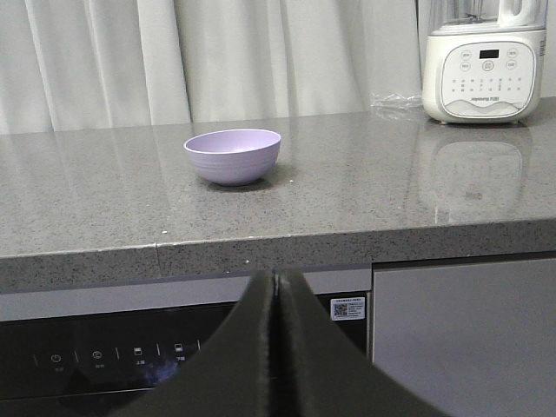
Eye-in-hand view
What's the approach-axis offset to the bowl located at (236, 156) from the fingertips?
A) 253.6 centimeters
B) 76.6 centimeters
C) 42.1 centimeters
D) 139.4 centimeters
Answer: C
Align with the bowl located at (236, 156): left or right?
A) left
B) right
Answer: A
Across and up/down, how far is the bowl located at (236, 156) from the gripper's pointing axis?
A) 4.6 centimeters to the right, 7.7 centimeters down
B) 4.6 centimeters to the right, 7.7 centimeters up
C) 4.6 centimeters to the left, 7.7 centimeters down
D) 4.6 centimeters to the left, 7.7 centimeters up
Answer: C
